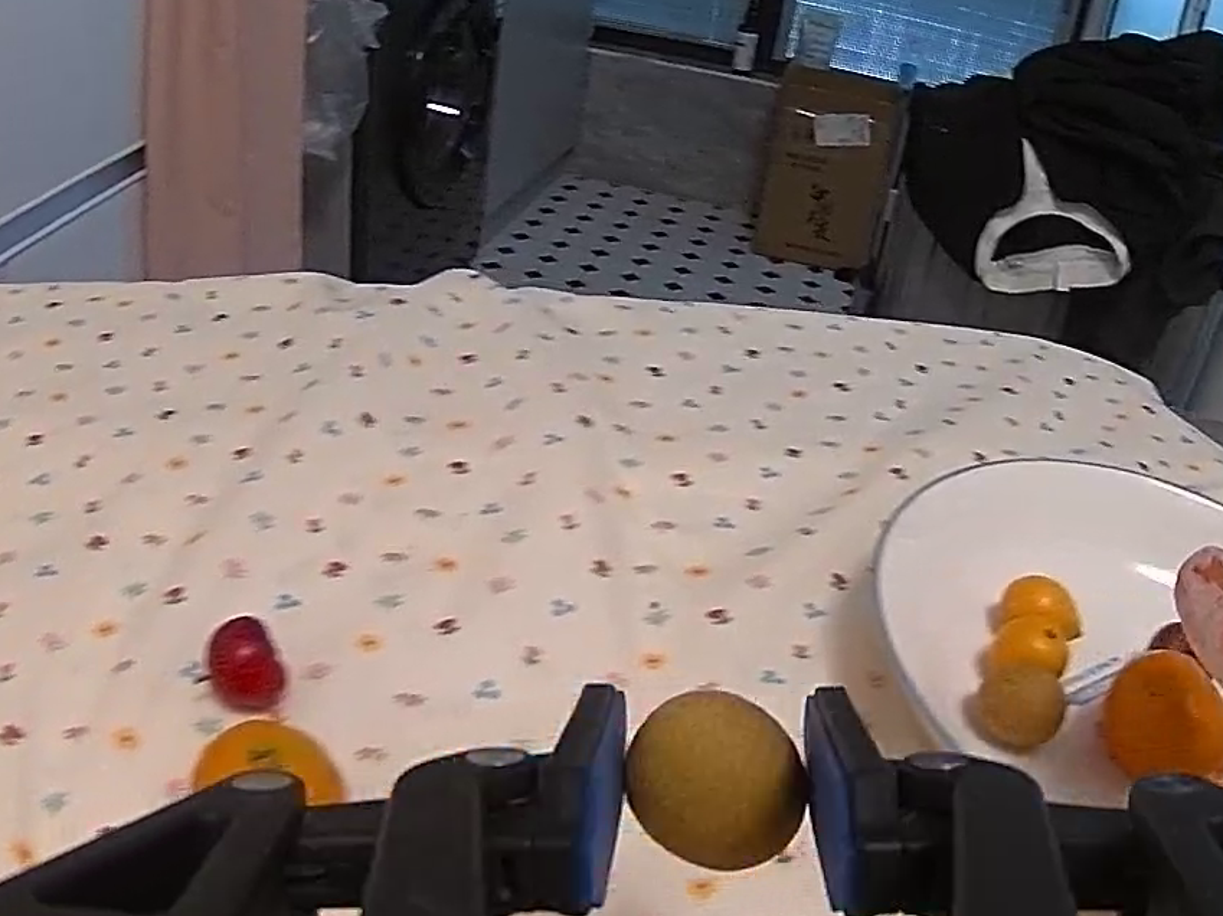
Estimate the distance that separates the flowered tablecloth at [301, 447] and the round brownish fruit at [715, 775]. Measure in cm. They're about 29.6 cm apart.
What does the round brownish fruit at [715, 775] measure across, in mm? Approximately 25 mm.
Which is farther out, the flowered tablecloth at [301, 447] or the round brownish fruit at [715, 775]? It would be the flowered tablecloth.
